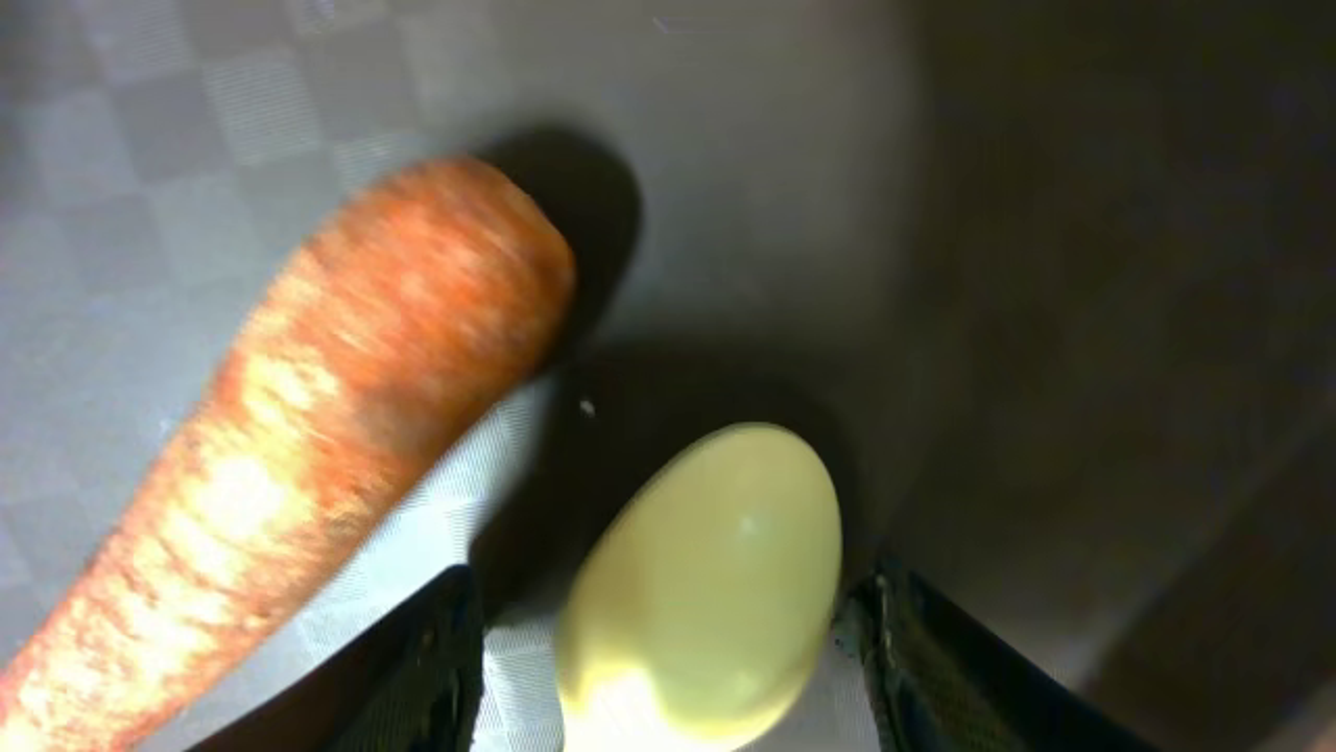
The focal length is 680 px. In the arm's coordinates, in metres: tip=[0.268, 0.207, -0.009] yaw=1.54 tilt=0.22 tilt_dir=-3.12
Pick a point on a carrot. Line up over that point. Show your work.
Carrot: at (401, 326)
Going straight down, the gripper lands at: (660, 621)
Gap right in the picture ≈ -0.023 m
Gap up in the picture ≈ 0.045 m
Picture right, in the arm's axes = (cos(yaw), sin(yaw)) = (cos(1.54), sin(1.54)) = (0.031, 1.000)
Picture up, in the arm's axes = (-sin(yaw), cos(yaw)) = (-1.000, 0.031)
Move = gap right × picture right + gap up × picture up = -0.023 × (0.031, 1.000) + 0.045 × (-1.000, 0.031) = (-0.046, -0.022) m
Goal = tip + move = (0.268, 0.207) + (-0.046, -0.022) = (0.222, 0.185) m
Length of the move = √((-0.046)² + (-0.022)²) = 0.051 m
Lined up before the move (within 0.02 m)? 0.051 ≥ 0.02, so no
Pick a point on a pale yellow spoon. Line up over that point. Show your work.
Pale yellow spoon: at (694, 625)
Going straight down, the gripper lands at: (660, 621)
Gap right in the picture ≈ 0.004 m
Gap up in the picture ≈ 0.004 m
Picture right, in the arm's axes = (cos(yaw), sin(yaw)) = (cos(1.54), sin(1.54)) = (0.031, 1.000)
Picture up, in the arm's axes = (-sin(yaw), cos(yaw)) = (-1.000, 0.031)
Move = gap right × picture right + gap up × picture up = 0.004 × (0.031, 1.000) + 0.004 × (-1.000, 0.031) = (-0.004, 0.004) m
Goal = tip + move = (0.268, 0.207) + (-0.004, 0.004) = (0.264, 0.211) m
Length of the move = √((-0.004)² + 0.004²) = 0.006 m
Lined up before the move (within 0.02 m)? 0.006 < 0.02, so yes
